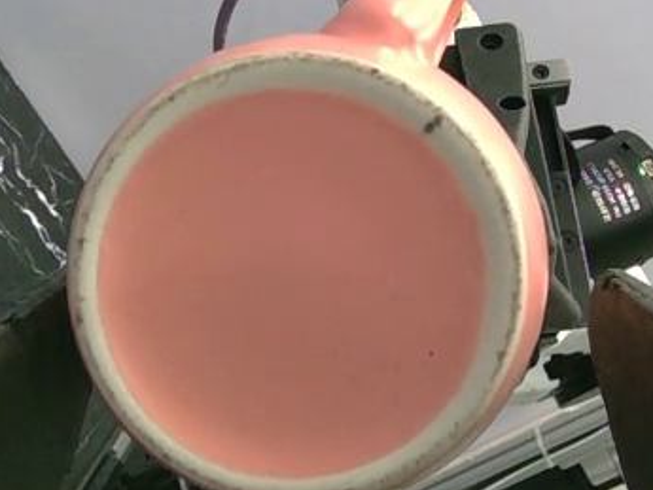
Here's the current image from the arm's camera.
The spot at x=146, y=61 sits 77 cm from the camera.
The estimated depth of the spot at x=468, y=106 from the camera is 10 cm.
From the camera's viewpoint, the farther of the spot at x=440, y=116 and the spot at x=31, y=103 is the spot at x=31, y=103.
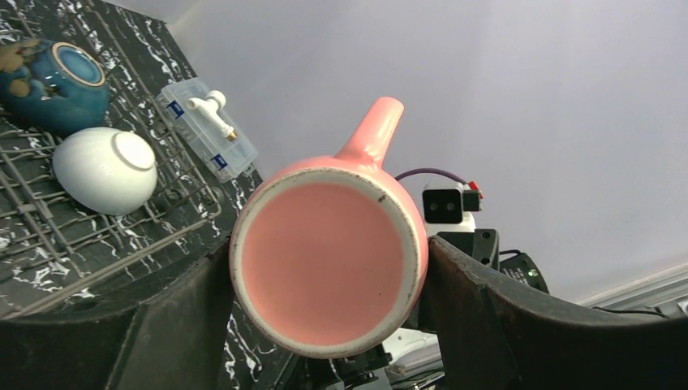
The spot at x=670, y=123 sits 62 cm from the camera.
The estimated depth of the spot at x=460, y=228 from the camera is 38 cm.
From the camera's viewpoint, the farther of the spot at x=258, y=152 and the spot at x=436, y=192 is the spot at x=258, y=152.
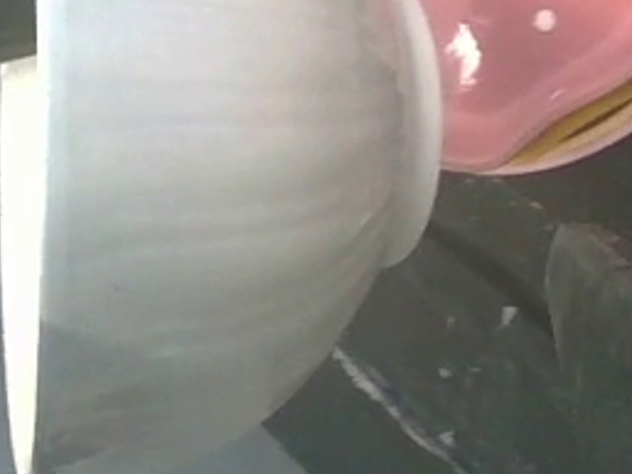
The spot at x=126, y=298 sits 13 cm from the camera.
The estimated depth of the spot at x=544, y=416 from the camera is 37 cm.
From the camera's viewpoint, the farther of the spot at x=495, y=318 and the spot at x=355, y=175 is the spot at x=495, y=318.
